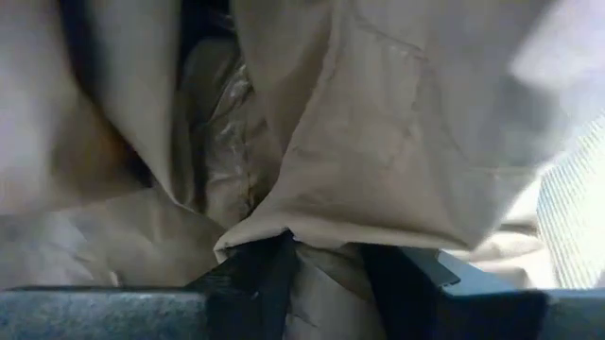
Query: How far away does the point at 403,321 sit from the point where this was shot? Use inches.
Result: 3.0in
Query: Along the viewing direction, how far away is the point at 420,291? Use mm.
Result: 68mm
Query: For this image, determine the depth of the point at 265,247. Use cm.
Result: 7.4cm
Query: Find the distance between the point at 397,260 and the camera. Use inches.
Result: 3.1in
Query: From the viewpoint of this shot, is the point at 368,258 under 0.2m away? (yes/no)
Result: yes
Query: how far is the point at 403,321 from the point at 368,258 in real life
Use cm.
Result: 2.6cm
